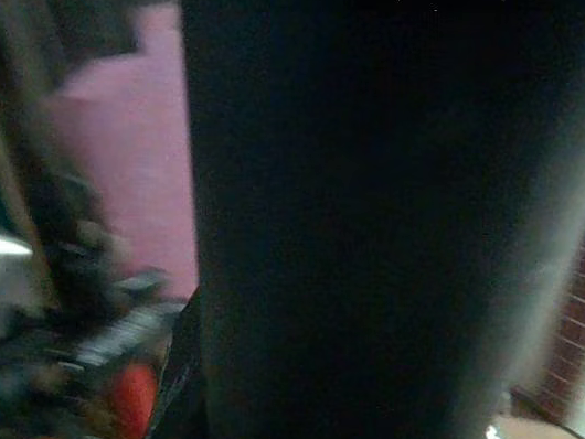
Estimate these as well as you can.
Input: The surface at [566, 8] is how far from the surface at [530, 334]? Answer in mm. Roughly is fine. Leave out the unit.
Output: 42
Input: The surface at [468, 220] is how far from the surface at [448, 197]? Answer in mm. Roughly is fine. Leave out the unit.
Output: 4
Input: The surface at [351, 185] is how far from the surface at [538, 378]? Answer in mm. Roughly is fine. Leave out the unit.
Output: 1074
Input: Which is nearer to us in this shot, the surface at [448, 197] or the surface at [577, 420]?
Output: surface at [448, 197]
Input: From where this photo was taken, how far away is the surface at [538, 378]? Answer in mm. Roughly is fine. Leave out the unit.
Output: 950
